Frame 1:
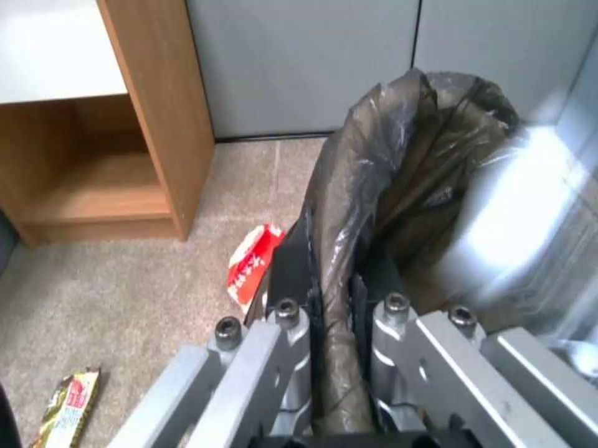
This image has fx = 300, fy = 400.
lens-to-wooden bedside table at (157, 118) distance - 60.0 cm.
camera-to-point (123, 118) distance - 88.8 cm.
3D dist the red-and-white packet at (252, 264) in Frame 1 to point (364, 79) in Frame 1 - 50.5 cm.
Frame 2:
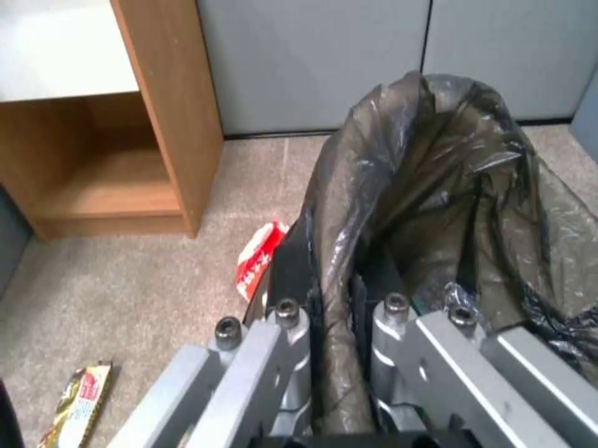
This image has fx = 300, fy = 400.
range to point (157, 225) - 73.7 cm.
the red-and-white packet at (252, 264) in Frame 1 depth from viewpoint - 62.3 cm.
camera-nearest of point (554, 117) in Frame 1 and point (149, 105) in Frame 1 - Point (149, 105) in Frame 1.
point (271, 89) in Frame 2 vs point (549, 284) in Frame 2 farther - Point (271, 89) in Frame 2.
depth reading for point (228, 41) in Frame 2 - 80.3 cm.
